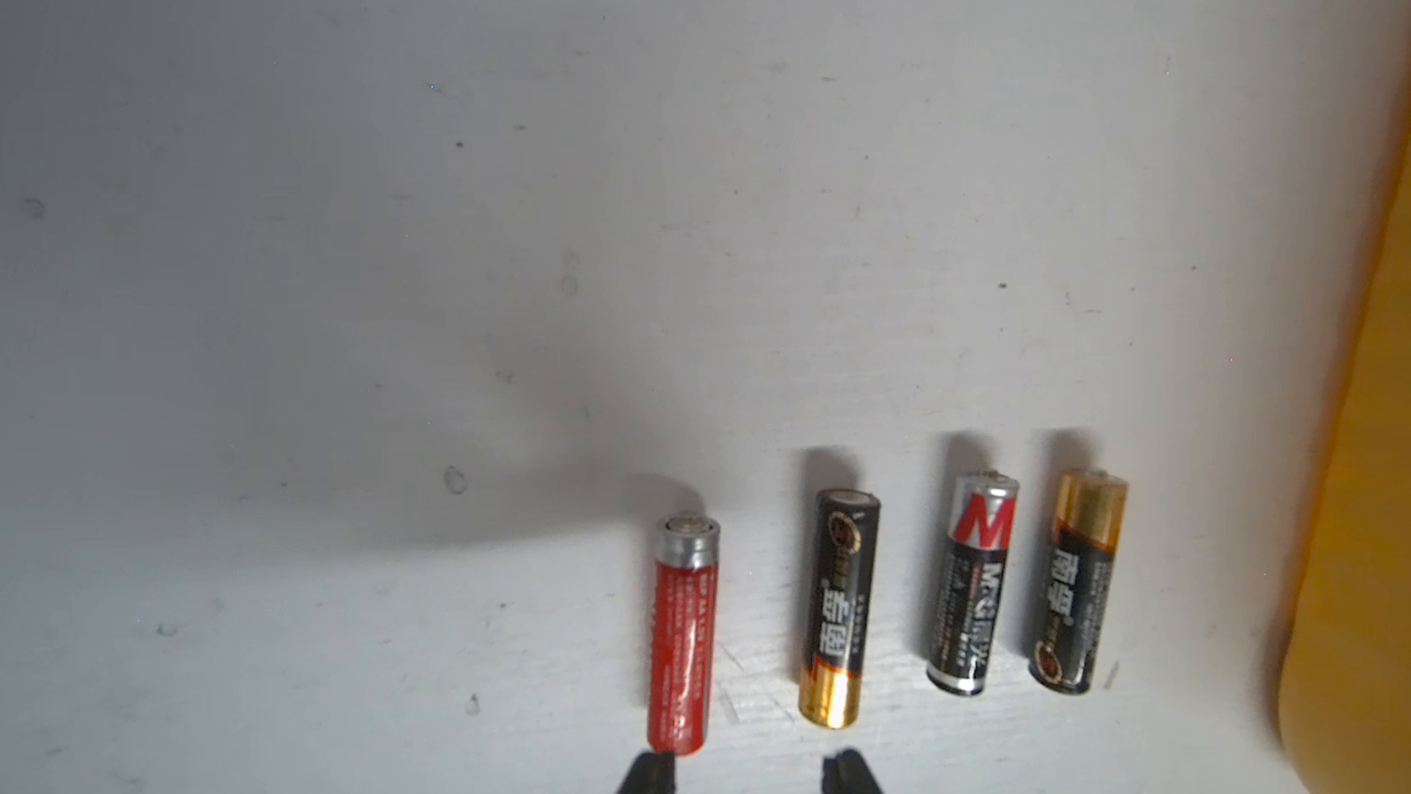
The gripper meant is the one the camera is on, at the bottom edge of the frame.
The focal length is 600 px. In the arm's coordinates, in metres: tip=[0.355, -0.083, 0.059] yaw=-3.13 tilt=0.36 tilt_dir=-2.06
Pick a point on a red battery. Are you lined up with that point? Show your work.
Red battery: pixel (686, 539)
Spot straight below the gripper: (722, 650)
Offset right in the picture ≈ -0.008 m
Offset up in the picture ≈ 0.026 m
Picture right, in the arm's axes = (cos(yaw), sin(yaw)) = (cos(-3.13), sin(-3.13)) = (-1.000, -0.012)
Picture up, in the arm's axes = (-sin(yaw), cos(yaw)) = (0.012, -1.000)
Move = offset right · picture right + offset up · picture up = -0.008 · (-1.000, -0.012) + 0.026 · (0.012, -1.000) = (0.008, -0.026) m
New position = tip + move = (0.355, -0.083) + (0.008, -0.026) = (0.363, -0.109) m
Distance to move = √(0.008² + (-0.026)²) = 0.027 m
Lined up (within 0.02 m)? 0.027 ≥ 0.02, so no
